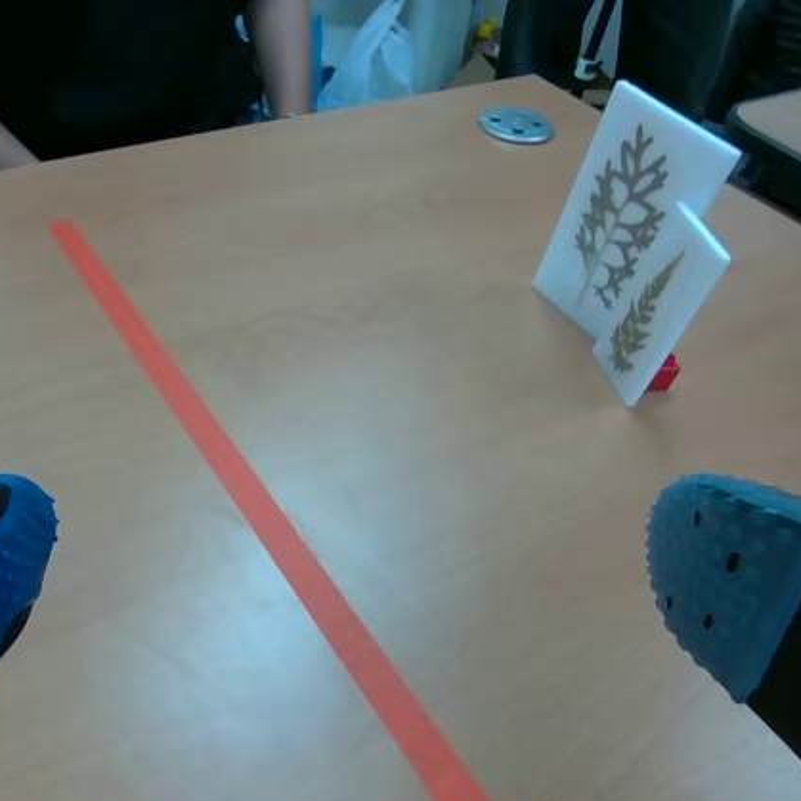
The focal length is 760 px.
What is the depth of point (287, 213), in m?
0.587
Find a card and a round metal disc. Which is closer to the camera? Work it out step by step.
Card: at (650, 161), depth ≈ 44.5 cm
Round metal disc: at (519, 125), depth ≈ 71.8 cm
Depths: 44.5 < 71.8
Answer: card
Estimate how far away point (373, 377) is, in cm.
47.2
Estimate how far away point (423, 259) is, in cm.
56.0
